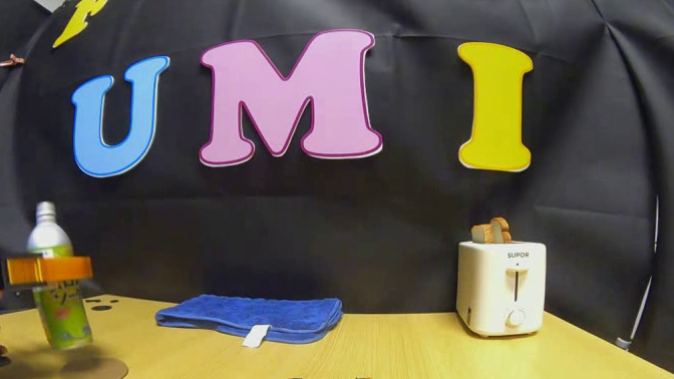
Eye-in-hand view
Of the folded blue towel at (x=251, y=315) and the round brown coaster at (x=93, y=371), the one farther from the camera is the folded blue towel.
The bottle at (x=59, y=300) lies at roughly 23.4 cm from the camera.
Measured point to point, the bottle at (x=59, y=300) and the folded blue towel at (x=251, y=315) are 38.1 cm apart.
